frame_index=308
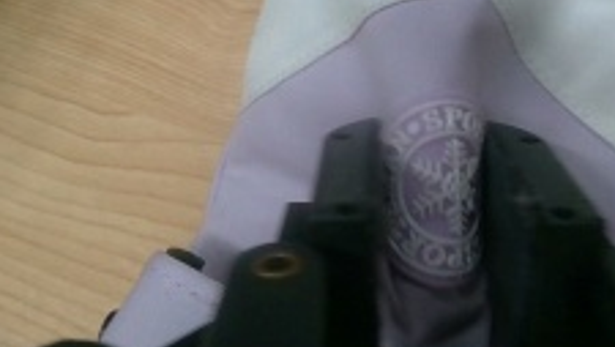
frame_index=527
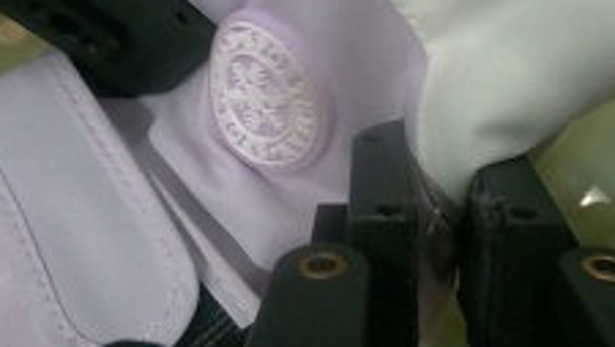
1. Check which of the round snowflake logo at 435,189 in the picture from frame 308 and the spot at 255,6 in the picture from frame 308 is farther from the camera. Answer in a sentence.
Checking the round snowflake logo at 435,189 in the picture from frame 308 against the spot at 255,6 in the picture from frame 308, the farther from the camera turns out to be the spot at 255,6 in the picture from frame 308.
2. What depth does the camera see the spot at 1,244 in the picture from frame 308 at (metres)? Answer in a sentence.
The distance from the camera to the spot at 1,244 in the picture from frame 308 is 0.20 m.
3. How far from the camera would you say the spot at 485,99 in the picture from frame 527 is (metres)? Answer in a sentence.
The spot at 485,99 in the picture from frame 527 has a depth from the camera of 0.09 m.
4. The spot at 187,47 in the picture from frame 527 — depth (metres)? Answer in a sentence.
Looking through the camera, the spot at 187,47 in the picture from frame 527 is about 0.10 m away.
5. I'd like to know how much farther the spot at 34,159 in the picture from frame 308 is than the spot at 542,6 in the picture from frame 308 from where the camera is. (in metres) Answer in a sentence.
The extra depth of the spot at 34,159 in the picture from frame 308 over the spot at 542,6 in the picture from frame 308 is 0.10 m.
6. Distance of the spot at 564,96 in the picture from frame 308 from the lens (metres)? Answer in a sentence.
Looking through the camera, the spot at 564,96 in the picture from frame 308 is about 0.11 m away.
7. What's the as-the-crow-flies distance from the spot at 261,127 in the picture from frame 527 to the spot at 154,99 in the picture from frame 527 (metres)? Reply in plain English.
Straight-line distance, the spot at 261,127 in the picture from frame 527 to the spot at 154,99 in the picture from frame 527: 0.03 m.
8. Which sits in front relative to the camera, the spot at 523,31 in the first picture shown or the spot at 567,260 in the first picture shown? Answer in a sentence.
Of the spot at 523,31 in the first picture shown and the spot at 567,260 in the first picture shown, the camera is closer to the spot at 567,260 in the first picture shown.
